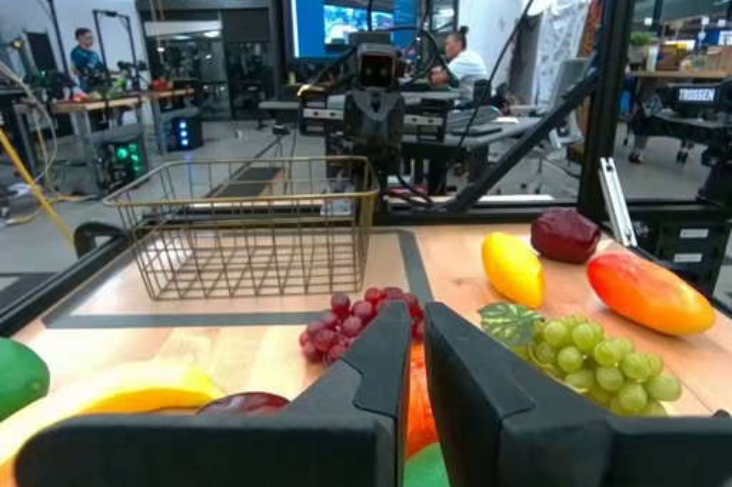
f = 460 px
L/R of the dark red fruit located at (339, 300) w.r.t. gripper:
Left.
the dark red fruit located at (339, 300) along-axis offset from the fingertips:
28 centimeters.
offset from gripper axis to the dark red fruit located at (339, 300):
Left by 4 centimeters, down by 13 centimeters.
